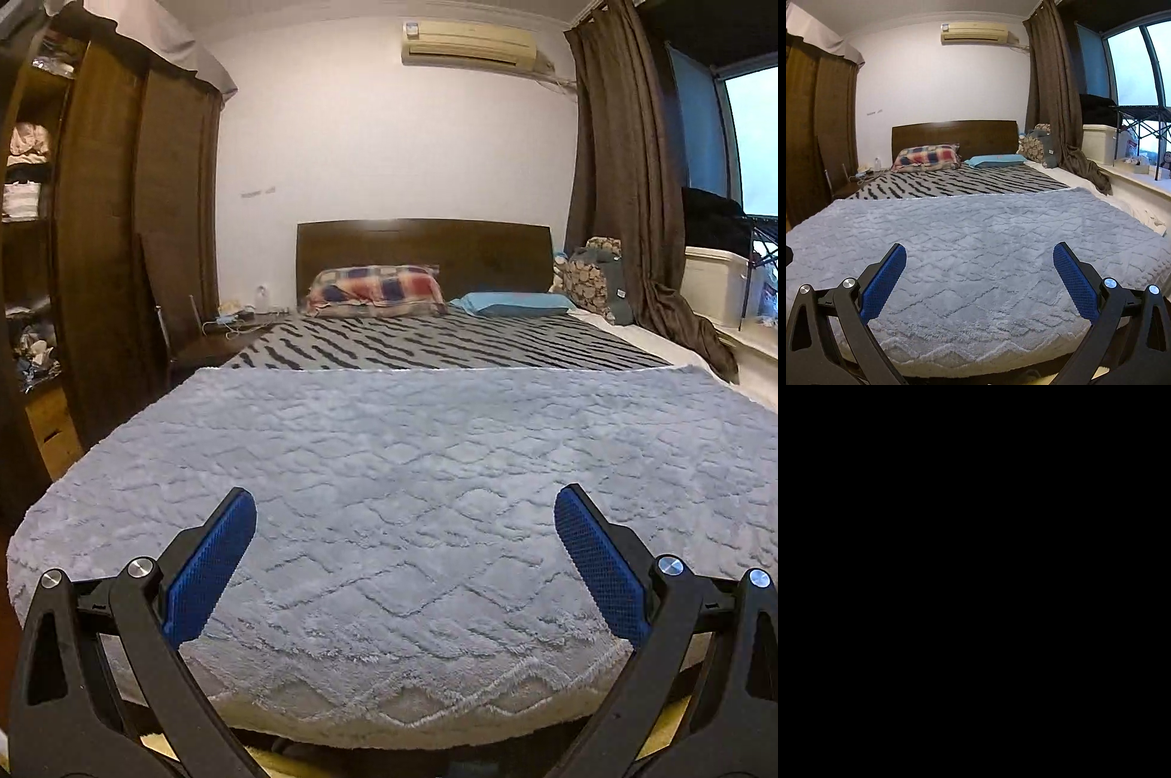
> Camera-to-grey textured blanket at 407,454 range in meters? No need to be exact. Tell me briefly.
Roughly 0.5 m.
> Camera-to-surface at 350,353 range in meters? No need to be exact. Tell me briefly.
Roughly 1.1 m.
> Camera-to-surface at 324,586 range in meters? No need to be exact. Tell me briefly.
Roughly 0.3 m.
